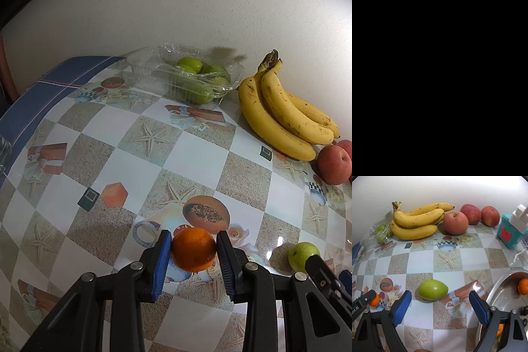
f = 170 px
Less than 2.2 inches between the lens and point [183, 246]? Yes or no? no
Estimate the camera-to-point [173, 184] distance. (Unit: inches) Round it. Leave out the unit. 7
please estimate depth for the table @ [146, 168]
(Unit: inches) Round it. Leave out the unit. 8
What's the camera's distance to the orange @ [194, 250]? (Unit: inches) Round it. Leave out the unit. 4
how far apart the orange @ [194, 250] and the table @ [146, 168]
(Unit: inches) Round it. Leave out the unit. 5
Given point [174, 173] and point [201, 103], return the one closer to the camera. point [174, 173]
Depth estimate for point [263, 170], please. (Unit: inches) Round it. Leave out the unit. 8
